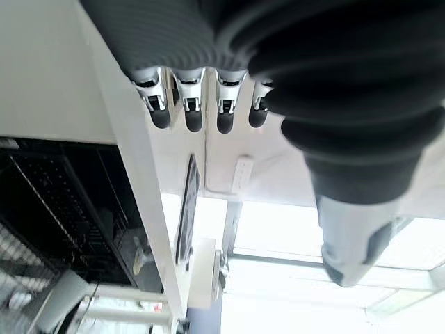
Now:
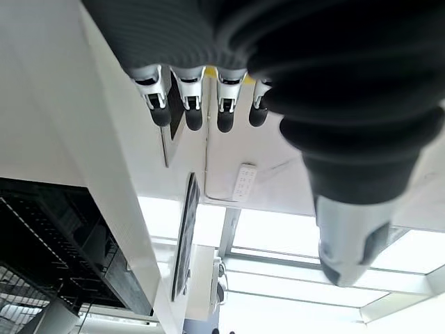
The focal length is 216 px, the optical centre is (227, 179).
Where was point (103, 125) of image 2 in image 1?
hidden
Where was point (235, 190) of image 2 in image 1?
[234, 182]
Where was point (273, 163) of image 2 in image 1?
[269, 153]
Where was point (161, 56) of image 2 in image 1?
on the gripper
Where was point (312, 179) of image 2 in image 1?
on the gripper
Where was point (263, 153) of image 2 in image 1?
[259, 143]
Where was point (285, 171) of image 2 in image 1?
[281, 161]
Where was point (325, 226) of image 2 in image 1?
on the gripper
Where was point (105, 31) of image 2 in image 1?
on the gripper
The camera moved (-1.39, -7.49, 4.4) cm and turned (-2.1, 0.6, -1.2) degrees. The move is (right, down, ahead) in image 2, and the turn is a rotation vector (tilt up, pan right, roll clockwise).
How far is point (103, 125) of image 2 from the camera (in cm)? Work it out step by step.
In image 1: hidden, so can't triangulate
Depth by eye ~ 13.4 cm
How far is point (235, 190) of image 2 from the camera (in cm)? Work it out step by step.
In image 1: (234, 182)
Lens distortion: small
Without the rotation = (234, 182) rotated by (2.1, -0.6, 1.2) degrees = (232, 174)
Parallax in y = 174 - 190 = -16 px
Pixels from centre = 174 - 179 = -5 px
Depth = (focal length * move down - pixels from centre * move ahead) / parallax = (216 * (-7.49) - (-5) * 4.4) / (-16) = (-1617.84 - (-22)) / (-16) = -1595.84 / (-16) = 99.7 cm
